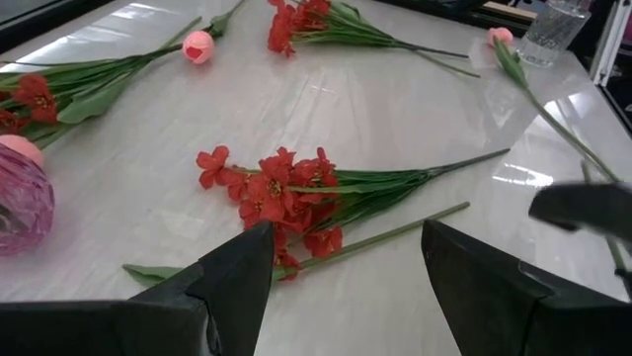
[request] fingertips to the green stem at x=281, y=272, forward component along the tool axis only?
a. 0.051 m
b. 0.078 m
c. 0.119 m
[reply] b.
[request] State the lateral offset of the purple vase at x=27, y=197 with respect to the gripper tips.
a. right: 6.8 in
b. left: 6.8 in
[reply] b.
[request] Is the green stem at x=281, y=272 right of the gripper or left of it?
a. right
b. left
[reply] b.
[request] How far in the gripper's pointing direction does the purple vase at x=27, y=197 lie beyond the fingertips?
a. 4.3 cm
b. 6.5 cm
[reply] b.
